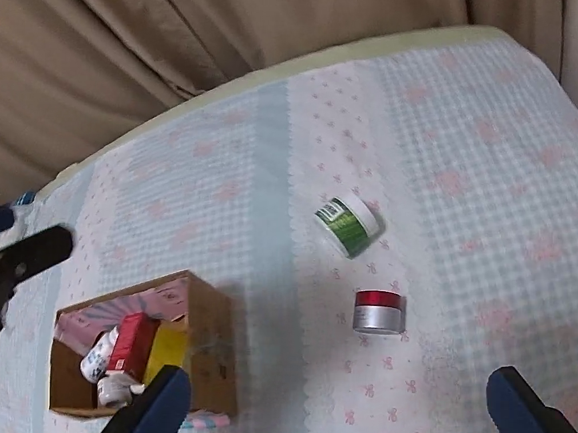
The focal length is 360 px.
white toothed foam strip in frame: nope
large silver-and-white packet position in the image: not in the image
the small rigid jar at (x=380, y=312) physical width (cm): 5.5
